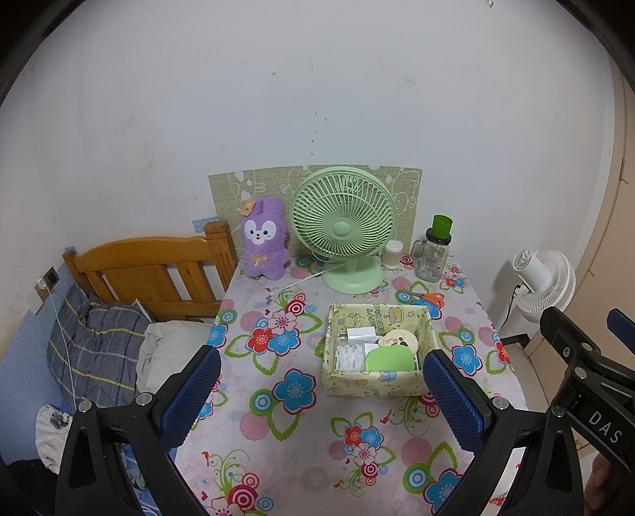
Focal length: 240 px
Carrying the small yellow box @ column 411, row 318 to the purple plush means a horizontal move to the left in the frame.
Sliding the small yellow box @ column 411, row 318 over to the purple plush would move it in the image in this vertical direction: up.
